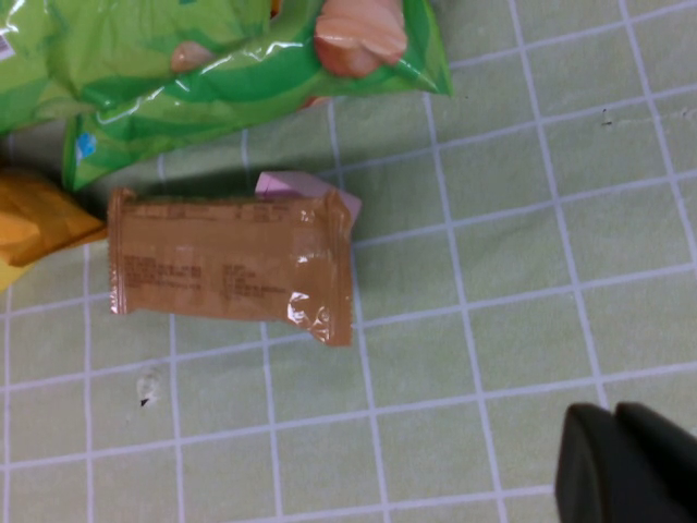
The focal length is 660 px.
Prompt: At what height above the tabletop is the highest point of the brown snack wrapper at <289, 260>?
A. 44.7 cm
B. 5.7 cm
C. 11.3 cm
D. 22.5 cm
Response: B

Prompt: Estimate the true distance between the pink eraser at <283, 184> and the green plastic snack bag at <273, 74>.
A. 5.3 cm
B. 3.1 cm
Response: A

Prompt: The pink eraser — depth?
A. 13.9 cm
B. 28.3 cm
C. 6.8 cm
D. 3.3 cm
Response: B

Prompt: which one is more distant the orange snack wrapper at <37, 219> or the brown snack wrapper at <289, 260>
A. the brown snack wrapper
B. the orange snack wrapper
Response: B

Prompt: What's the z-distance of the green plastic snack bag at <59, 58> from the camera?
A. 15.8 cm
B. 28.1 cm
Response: B

